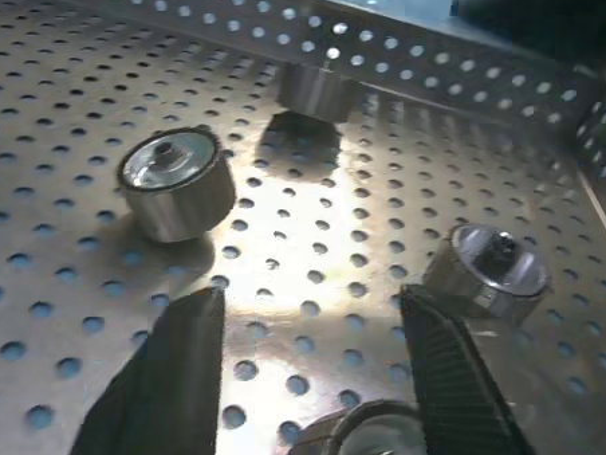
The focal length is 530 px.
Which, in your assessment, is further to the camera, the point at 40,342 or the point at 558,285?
the point at 558,285

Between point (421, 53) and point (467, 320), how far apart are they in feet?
0.83

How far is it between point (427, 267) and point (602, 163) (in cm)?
14.4

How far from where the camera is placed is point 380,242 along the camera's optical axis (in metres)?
0.21

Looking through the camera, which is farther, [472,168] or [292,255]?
[472,168]

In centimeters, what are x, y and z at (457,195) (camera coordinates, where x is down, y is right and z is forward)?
(-1.4, 7.1, 25.3)

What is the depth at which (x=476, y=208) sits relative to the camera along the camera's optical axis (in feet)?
0.82

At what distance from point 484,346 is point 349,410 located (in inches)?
1.95

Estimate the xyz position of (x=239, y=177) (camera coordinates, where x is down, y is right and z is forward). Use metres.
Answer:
(-0.020, -0.027, 0.219)

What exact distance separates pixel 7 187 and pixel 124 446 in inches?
5.68

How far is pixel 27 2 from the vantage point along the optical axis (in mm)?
284

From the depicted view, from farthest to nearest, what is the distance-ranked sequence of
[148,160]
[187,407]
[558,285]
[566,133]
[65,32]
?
1. [566,133]
2. [65,32]
3. [558,285]
4. [148,160]
5. [187,407]

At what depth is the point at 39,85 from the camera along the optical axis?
0.23 metres

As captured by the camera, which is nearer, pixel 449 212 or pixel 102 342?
pixel 102 342

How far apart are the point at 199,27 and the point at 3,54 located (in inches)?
4.32

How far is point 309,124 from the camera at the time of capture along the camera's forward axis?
268mm

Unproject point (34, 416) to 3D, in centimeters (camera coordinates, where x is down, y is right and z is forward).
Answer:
(4.6, -6.6, 12.0)

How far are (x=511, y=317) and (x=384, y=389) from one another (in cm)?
4.7

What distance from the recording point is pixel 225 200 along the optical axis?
0.18m

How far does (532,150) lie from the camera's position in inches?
12.21

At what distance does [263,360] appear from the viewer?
0.501 feet

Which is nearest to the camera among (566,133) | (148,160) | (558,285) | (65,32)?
(148,160)

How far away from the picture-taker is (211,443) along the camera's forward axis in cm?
8.6
